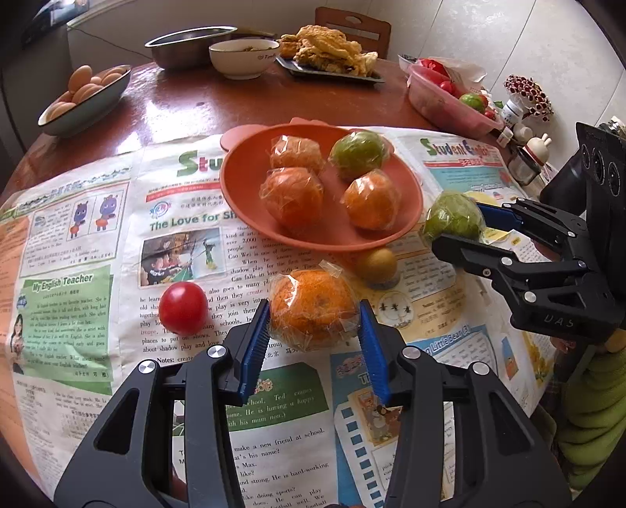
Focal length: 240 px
Comparing pixel 387,109 and pixel 245,269, the smaller distance from the camera belongs to pixel 245,269.
Looking at pixel 486,79 and pixel 340,126, what sits nearer the lens is pixel 340,126.
The camera depth at pixel 111,260 is 129 mm.
From pixel 486,79 to pixel 387,109 it is 727 mm.
